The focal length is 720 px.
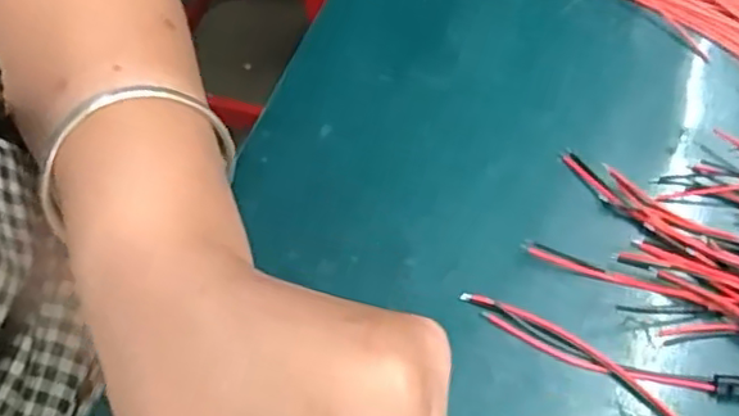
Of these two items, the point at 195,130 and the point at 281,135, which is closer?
the point at 195,130

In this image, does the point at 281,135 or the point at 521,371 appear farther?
the point at 281,135

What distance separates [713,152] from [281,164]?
0.588ft

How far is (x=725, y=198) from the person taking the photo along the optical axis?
281 mm

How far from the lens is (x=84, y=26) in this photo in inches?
10.06

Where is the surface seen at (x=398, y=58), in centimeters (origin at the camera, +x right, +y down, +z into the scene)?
(1.3, -6.7, 31.8)

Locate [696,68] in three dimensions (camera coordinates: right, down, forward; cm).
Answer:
(14.5, -6.2, 30.7)

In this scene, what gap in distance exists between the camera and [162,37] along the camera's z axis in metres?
0.267

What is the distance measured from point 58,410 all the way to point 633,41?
0.961 feet

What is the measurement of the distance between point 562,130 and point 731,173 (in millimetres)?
70

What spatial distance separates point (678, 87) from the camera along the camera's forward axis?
0.303 m

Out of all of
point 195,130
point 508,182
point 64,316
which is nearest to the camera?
point 195,130

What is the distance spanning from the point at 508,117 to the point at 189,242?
15.3 centimetres

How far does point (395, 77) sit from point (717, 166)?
13.9 centimetres

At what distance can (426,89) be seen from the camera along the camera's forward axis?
1.019 ft

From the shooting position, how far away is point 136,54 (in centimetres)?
25.5

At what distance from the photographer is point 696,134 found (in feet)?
0.967

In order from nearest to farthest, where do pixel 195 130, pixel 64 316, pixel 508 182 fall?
pixel 195 130 → pixel 508 182 → pixel 64 316

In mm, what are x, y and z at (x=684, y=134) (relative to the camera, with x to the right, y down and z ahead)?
(133, -31, 295)

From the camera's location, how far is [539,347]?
26.4 centimetres

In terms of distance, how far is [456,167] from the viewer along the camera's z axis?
0.296 metres

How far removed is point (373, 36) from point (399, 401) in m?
0.203
